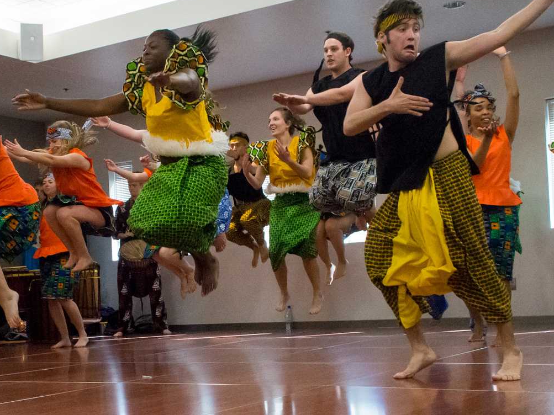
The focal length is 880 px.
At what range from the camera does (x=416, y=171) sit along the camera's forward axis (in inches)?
131

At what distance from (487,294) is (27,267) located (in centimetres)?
781

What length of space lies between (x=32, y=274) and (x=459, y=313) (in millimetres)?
4734

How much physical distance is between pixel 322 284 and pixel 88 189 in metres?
4.20

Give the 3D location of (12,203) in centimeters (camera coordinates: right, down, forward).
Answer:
(-165, -3, 538)

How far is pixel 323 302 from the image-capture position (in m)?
10.0

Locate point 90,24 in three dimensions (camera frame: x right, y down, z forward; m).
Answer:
(-1.83, -1.80, 8.46)

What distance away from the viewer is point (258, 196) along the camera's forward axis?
23.6ft

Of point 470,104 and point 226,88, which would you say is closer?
point 470,104

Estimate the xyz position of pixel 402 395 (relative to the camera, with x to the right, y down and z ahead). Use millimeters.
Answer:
(406, 611, 2913)

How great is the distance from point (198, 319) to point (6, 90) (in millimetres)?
3613

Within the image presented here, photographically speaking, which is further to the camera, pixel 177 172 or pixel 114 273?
pixel 114 273

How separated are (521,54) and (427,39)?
934 millimetres

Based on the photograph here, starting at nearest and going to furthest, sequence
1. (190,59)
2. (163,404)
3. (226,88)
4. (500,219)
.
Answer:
(163,404), (190,59), (500,219), (226,88)

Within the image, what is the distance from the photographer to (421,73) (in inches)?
132

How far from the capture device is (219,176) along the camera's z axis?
4281mm

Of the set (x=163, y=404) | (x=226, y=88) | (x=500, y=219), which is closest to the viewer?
(x=163, y=404)

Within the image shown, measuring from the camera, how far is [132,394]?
3.32 meters

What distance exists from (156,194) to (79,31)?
15.9 ft

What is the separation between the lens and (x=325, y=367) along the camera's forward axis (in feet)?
13.5

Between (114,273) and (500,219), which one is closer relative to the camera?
(500,219)

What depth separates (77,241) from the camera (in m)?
6.38

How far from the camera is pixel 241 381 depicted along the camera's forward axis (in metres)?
3.63
